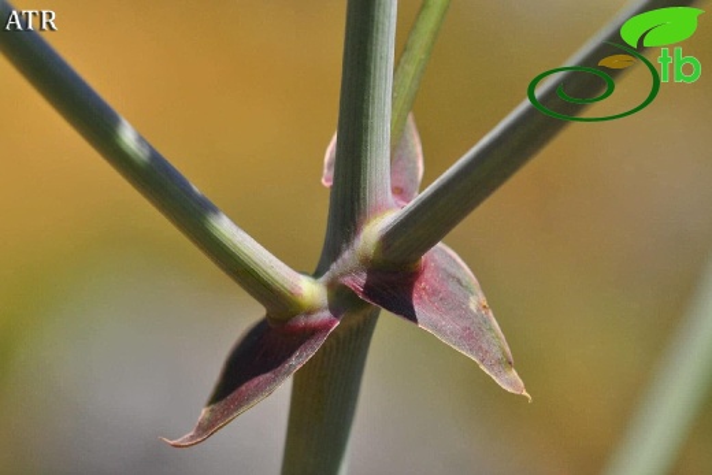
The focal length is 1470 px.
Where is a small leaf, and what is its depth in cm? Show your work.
Location: (444, 310)
Edge pixels: (353, 271), (527, 394)
Span in pixels = √((527 − 353)² + (394 − 271)²) = 213 px
Actual span ≈ 1.4 cm
Distance from the camera = focal length × actual span / span in pixels = 1470 × 1.4 / 213 = 9.7 cm
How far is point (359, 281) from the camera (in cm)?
9.6
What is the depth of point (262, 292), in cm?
9.5
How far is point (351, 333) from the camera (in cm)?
10.1
